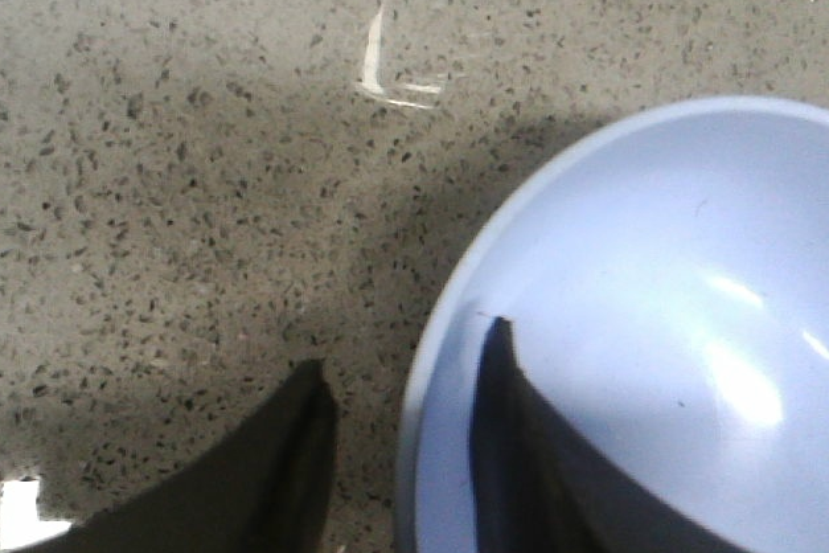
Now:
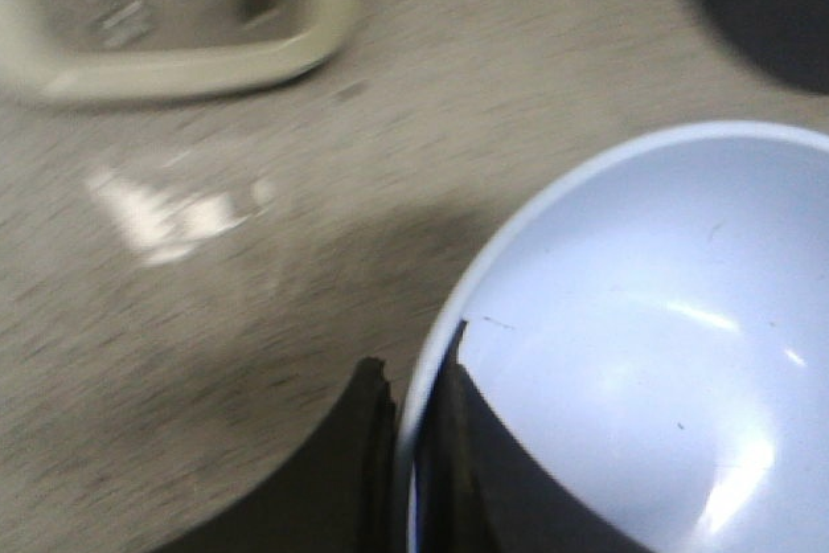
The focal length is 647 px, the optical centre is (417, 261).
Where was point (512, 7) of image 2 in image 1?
out of view
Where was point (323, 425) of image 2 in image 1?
on the gripper
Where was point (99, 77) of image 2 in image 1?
out of view
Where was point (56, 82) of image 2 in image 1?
out of view
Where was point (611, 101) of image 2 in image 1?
out of view
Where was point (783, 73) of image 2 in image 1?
out of view
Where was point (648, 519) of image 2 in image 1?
out of view
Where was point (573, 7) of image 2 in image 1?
out of view
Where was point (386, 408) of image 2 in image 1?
on the gripper
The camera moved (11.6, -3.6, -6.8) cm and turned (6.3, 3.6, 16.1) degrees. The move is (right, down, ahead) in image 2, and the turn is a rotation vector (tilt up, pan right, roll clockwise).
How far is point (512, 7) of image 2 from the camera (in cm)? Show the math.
In image 1: out of view, so can't triangulate
Estimated depth ≈ 31.9 cm
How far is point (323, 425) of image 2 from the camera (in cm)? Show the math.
In image 1: it moves with the camera, so can't triangulate
Estimated depth ≈ 9.6 cm
